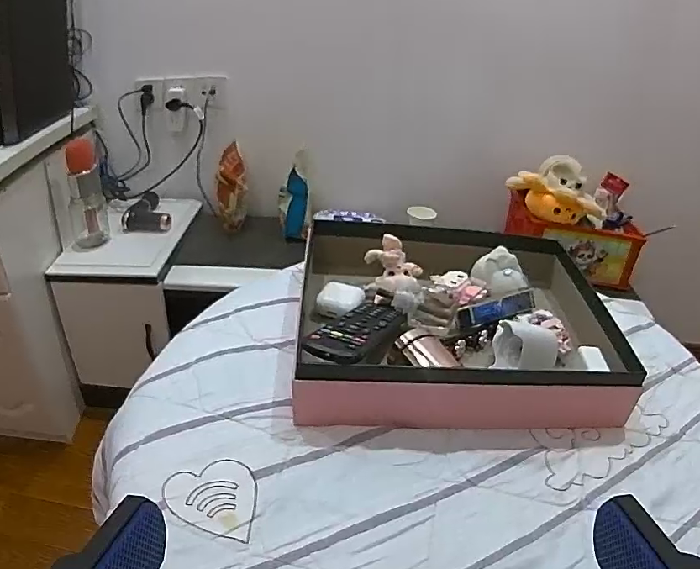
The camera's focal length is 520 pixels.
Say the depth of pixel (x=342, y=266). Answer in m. 0.564 m.
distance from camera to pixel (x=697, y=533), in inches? 11.4 in.
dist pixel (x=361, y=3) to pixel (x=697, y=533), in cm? 123.6 cm.
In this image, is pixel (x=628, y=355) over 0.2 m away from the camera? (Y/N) Y.
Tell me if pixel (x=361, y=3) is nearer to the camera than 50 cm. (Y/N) N.
